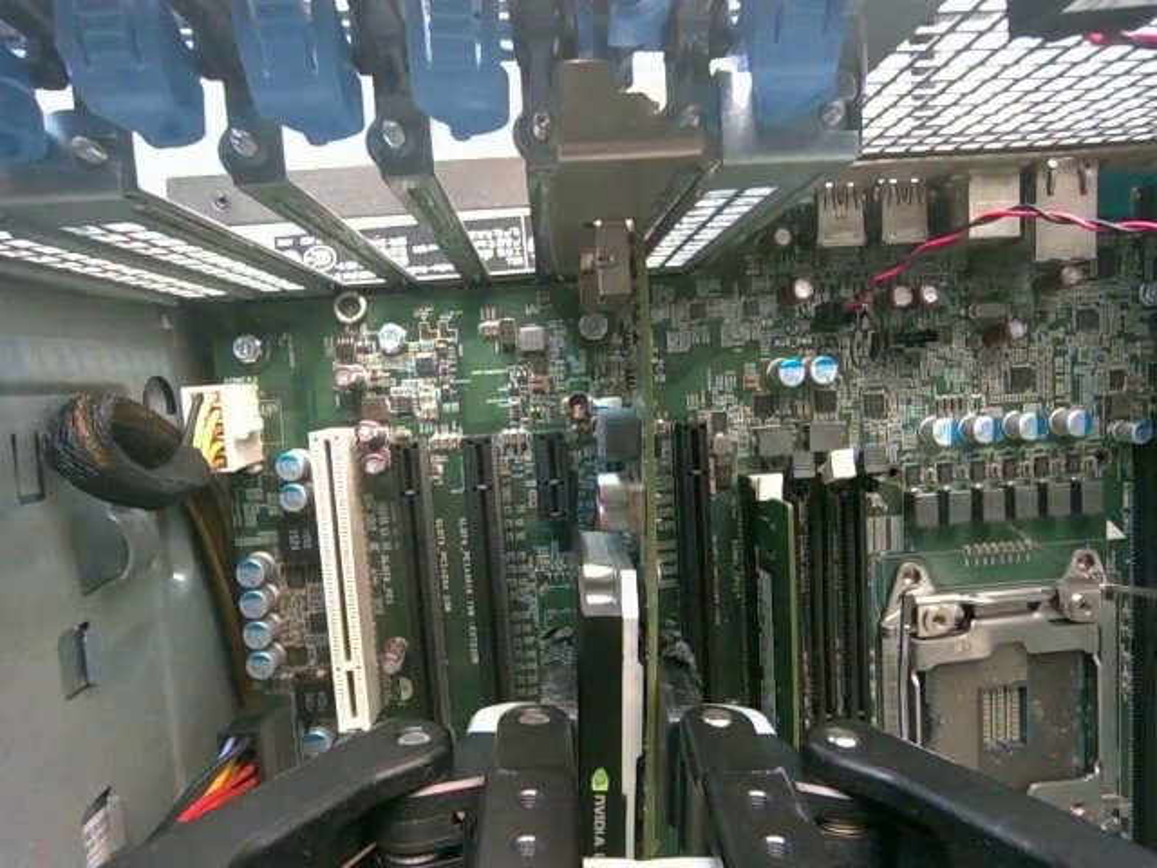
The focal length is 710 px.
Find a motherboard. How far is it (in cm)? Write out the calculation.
Pixel: (893, 471)
Opposite edges: (260, 466), (1133, 534)
Apparent size = sqrt((1133 - 260)**2 + (534 - 466)**2) = 876 px
Physical size ~ 26.6 cm
Distance from the camera = focal length * physical size / apparent size = 710 * 26.6 / 876 = 21.6 cm
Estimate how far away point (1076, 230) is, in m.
0.182
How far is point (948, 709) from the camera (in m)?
0.219
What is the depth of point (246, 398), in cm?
19.6
